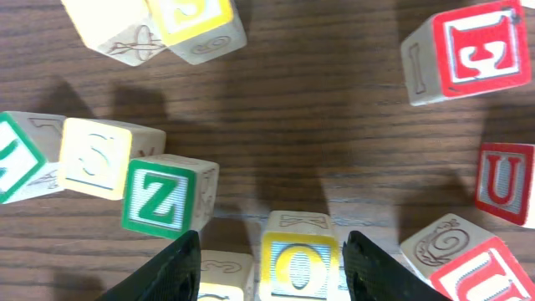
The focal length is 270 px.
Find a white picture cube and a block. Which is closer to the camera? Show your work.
White picture cube: at (30, 130), depth ≈ 11.7 cm
Block: at (465, 53), depth ≈ 9.5 cm
Depths: 9.5 < 11.7
Closer to the camera: block
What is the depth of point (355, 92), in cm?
12.9
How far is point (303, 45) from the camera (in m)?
0.131
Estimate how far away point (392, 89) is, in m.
0.127
